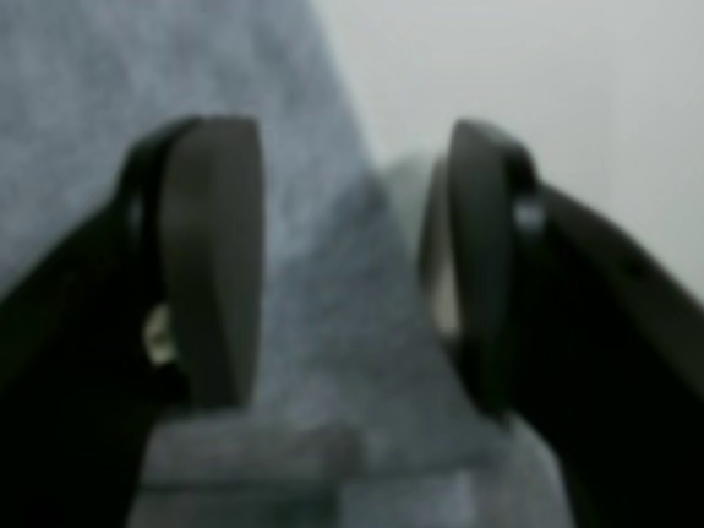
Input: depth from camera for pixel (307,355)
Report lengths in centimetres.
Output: 12.7 centimetres
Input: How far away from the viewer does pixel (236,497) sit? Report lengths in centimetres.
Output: 13.1 centimetres
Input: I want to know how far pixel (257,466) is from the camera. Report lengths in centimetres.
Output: 13.0 centimetres
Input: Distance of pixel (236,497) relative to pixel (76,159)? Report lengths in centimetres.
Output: 7.0 centimetres
